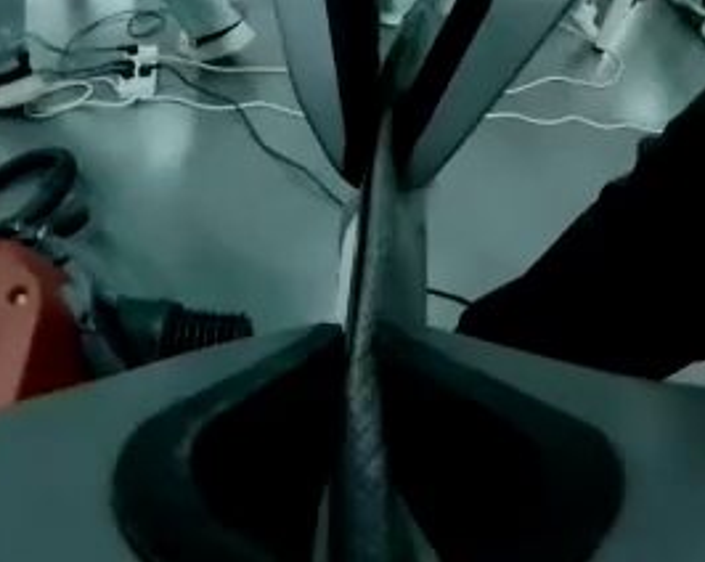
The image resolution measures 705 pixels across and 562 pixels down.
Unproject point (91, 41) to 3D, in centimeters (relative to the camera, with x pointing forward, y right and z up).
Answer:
(105.5, -92.3, 75.4)

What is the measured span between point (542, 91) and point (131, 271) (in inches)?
49.30

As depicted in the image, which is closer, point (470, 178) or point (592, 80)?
point (470, 178)

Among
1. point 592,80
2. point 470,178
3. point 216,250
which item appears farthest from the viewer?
point 592,80

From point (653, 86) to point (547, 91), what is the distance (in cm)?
59.1

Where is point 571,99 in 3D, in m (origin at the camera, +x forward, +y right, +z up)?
(1.110, 0.725, 0.545)

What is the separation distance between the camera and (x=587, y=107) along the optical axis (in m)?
1.097

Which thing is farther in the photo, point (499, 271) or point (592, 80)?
point (592, 80)

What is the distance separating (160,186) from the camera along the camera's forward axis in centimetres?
81.8

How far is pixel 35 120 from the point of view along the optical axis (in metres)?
0.870

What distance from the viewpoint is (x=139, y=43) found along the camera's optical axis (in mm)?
1064

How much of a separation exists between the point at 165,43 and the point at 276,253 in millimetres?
887

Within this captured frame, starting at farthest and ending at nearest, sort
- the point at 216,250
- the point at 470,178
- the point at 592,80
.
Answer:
the point at 592,80 > the point at 470,178 > the point at 216,250

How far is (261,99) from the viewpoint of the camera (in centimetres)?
96.9

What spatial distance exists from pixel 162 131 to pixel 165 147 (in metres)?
0.061

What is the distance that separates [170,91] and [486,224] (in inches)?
35.33

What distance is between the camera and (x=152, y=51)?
1018 millimetres

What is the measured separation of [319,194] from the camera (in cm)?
84.4

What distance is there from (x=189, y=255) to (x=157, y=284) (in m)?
0.081

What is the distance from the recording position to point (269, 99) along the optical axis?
97.2cm

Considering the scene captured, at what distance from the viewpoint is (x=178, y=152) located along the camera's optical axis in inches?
34.10

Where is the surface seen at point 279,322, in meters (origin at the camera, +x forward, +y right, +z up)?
(0.714, -0.125, -0.073)

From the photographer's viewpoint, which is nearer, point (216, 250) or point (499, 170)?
point (216, 250)
